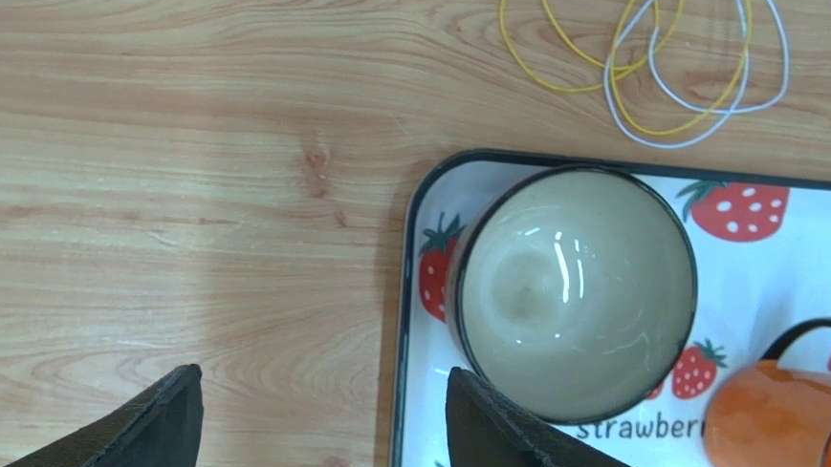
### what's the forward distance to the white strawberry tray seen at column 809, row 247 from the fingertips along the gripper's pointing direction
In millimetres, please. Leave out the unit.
209

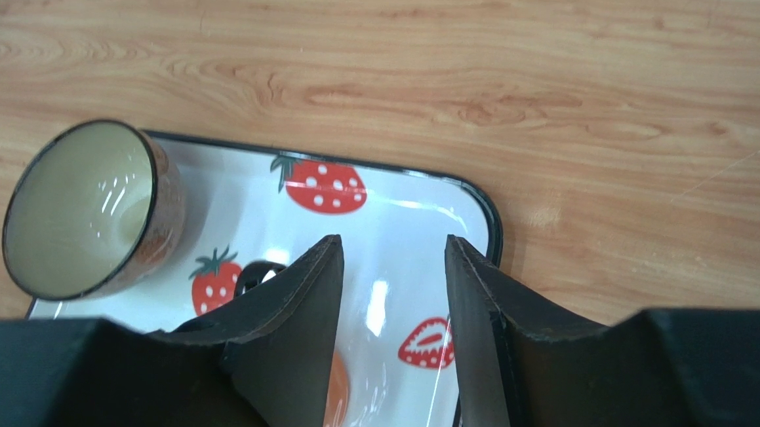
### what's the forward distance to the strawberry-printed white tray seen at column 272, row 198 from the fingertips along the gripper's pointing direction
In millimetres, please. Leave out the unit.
125

